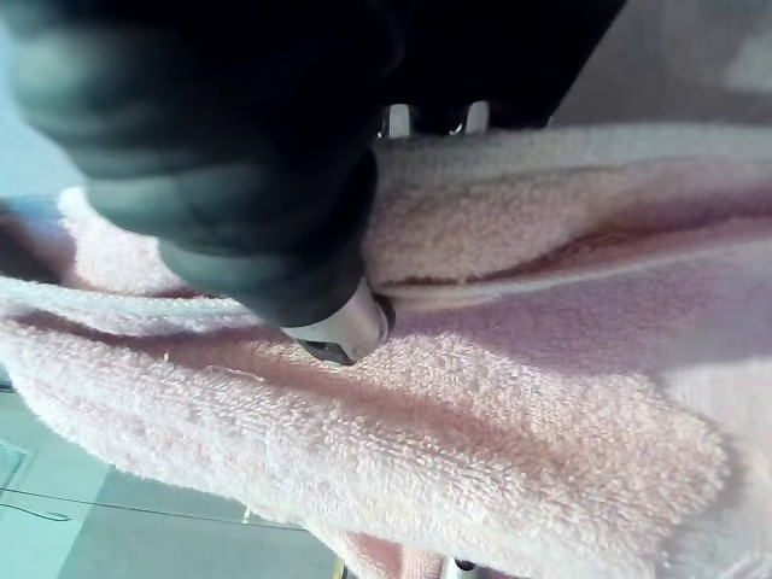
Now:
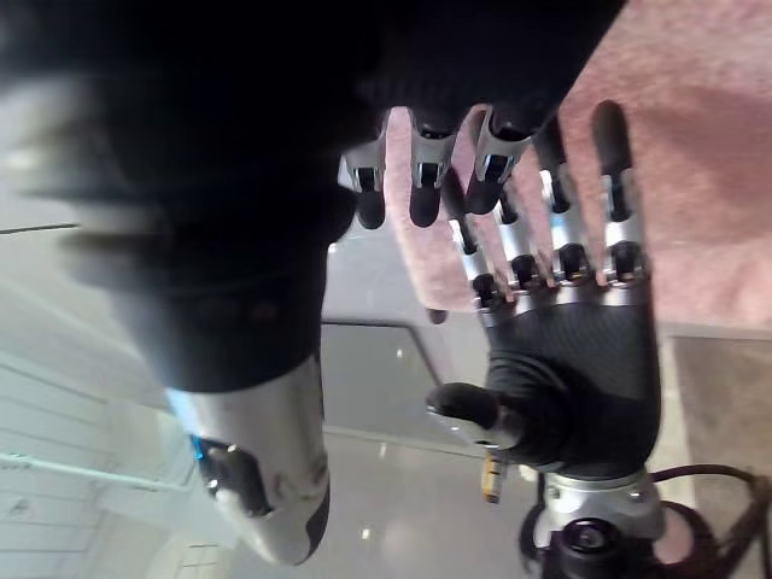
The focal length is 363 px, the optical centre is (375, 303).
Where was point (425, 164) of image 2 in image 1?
moved
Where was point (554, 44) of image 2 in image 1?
on the gripper
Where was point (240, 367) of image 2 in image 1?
on the gripper
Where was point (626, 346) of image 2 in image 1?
out of view
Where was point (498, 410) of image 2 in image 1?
out of view
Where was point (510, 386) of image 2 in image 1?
out of view
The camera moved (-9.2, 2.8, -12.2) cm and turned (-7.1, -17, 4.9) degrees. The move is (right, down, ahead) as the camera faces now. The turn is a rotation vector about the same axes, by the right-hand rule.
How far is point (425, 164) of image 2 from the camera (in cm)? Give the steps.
Match in image 1: it moved, so can't triangulate
Depth ≈ 14.5 cm
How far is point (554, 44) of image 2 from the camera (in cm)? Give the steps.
Match in image 1: it moves with the camera, so can't triangulate
Depth ≈ 6.6 cm
